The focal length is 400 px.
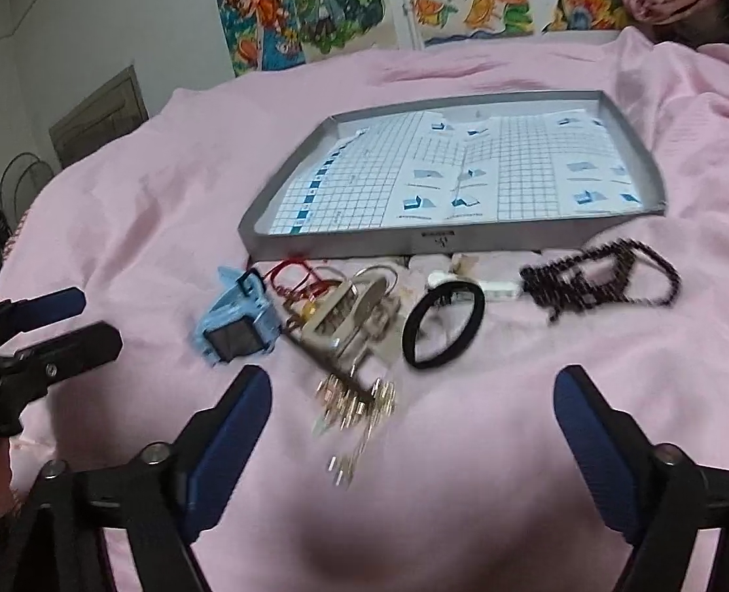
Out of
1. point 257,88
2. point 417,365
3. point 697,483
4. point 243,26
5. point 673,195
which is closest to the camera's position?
point 697,483

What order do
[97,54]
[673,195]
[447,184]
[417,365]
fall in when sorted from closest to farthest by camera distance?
[417,365] → [673,195] → [447,184] → [97,54]

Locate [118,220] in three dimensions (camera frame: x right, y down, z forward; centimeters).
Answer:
(-25.4, -7.1, 35.0)

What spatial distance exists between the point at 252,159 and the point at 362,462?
0.403 m

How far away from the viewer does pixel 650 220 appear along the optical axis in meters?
0.209

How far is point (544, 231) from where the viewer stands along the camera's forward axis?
0.814 ft

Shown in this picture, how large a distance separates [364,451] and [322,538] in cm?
4.5

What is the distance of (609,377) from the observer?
0.146 meters

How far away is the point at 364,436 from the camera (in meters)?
0.179

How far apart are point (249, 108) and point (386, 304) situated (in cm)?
46.9

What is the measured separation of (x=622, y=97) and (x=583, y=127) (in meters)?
0.076

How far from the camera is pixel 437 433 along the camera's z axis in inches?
6.23

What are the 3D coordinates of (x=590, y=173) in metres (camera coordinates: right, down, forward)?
(0.198, -0.106, 0.302)

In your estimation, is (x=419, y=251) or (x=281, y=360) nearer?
(x=281, y=360)

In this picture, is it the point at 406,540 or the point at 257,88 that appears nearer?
the point at 406,540

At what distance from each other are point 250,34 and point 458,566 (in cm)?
120.2

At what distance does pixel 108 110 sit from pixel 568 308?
177.9 cm

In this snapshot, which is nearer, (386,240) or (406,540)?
(406,540)

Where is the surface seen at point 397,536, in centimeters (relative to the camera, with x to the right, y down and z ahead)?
(1.0, 9.1, 13.3)

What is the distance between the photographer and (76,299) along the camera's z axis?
222 millimetres

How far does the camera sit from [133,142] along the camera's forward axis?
1.404 ft

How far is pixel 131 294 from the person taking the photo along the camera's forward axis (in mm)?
296

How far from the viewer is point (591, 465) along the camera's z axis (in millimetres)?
77
